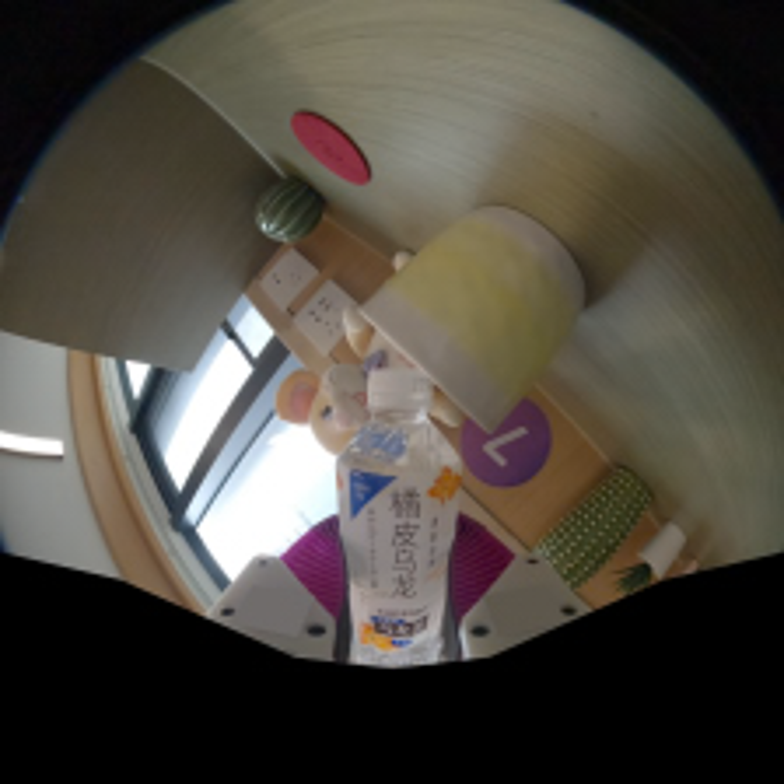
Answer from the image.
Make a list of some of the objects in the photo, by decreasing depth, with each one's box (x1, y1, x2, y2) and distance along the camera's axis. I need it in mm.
- white power outlet: [259, 248, 318, 312], 464 mm
- white power outlet: [294, 280, 357, 357], 439 mm
- purple round disc: [462, 399, 553, 486], 362 mm
- green striped ball: [256, 178, 326, 242], 333 mm
- plush toy: [276, 252, 466, 455], 312 mm
- green cactus: [536, 466, 651, 588], 250 mm
- red round disc: [290, 112, 371, 186], 169 mm
- yellow and white container: [360, 206, 584, 430], 112 mm

